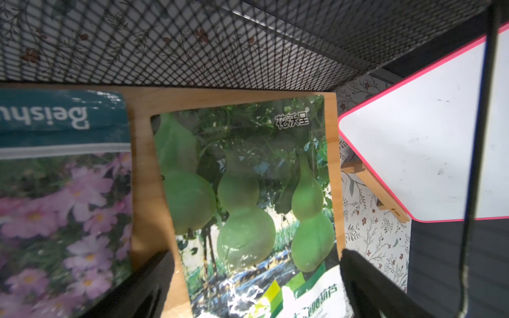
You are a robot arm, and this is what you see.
Input: Across and up/down, how far is the green seed bag near (242,160) from where the TCP is pointing? Tell me briefly.
Output: 0.7 cm left and 3.6 cm up, then it's aligned.
Input: How far forward must the end effector still travel before its fingertips draw even with the green seed bag near (242,160)? Tell me briefly.
Output: 3.8 cm forward.
